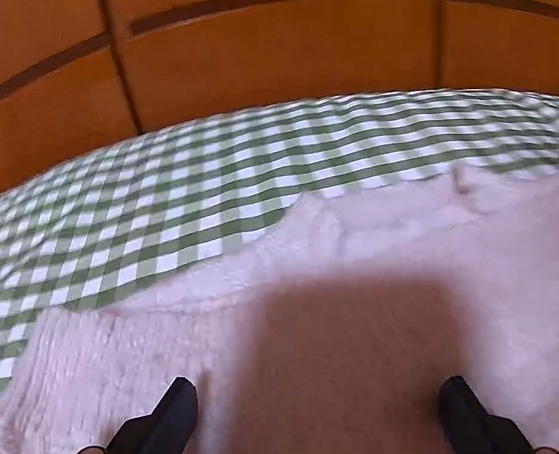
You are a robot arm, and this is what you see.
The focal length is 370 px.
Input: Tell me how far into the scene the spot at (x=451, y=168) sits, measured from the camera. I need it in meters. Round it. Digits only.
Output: 0.23
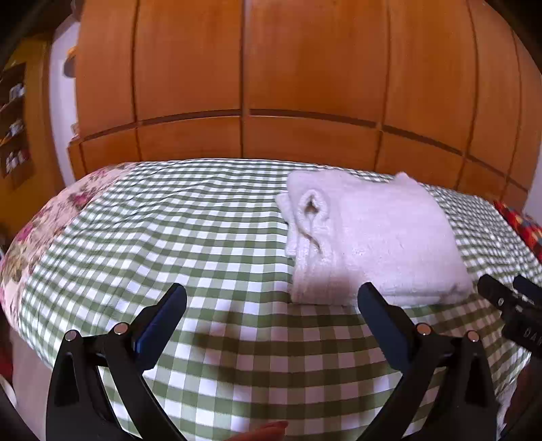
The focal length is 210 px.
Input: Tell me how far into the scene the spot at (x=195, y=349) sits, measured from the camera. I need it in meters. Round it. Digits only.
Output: 0.15
